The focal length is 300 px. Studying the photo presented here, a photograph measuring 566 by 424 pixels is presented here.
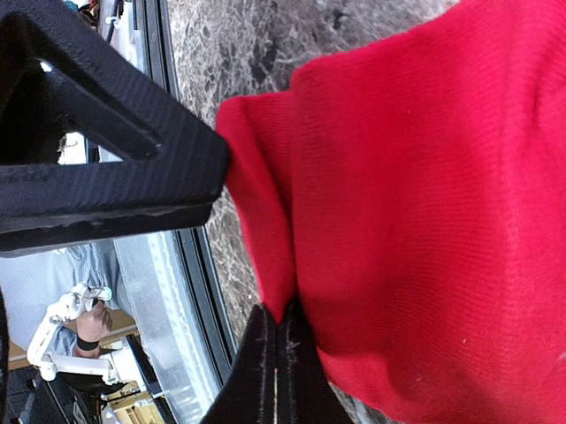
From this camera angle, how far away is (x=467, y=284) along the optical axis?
4.4 cm

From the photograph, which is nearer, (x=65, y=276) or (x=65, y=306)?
(x=65, y=306)

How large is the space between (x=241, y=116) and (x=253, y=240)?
0.033 m

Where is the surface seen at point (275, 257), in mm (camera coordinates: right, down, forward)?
(0, 12, 78)

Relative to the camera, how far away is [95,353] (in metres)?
0.782

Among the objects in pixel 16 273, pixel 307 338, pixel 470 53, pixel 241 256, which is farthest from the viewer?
pixel 16 273

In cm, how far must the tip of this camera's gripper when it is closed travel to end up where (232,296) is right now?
5.2

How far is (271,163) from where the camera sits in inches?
3.02

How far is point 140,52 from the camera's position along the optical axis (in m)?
0.184

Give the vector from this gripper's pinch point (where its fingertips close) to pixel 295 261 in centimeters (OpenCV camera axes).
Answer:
(0.5, -1.7, -0.2)

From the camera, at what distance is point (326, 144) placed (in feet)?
0.202

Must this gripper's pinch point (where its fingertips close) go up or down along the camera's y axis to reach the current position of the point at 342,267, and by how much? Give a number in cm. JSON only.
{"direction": "up", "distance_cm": 1.8}

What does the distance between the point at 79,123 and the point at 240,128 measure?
52mm

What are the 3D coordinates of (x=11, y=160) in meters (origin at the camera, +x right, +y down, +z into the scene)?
(-0.080, -0.016, 0.068)

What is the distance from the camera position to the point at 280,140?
73mm

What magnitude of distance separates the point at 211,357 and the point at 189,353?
0.039m

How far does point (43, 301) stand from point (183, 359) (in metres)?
0.828

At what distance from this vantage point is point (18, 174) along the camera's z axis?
1.62 inches

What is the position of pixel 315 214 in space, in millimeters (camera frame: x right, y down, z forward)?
(9, 0, 68)

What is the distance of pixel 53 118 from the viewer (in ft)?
0.247

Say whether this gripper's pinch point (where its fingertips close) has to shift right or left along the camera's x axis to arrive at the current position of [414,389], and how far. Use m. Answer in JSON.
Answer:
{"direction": "right", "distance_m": 0.030}

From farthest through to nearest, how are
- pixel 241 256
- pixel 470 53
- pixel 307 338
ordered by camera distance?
pixel 241 256, pixel 307 338, pixel 470 53

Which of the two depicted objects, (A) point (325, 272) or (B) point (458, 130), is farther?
(A) point (325, 272)

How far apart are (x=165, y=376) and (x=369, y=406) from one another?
0.423 meters

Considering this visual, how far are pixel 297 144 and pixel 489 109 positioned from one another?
0.041 m

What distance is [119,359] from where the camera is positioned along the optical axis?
761 mm

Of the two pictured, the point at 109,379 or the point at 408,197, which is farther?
the point at 109,379
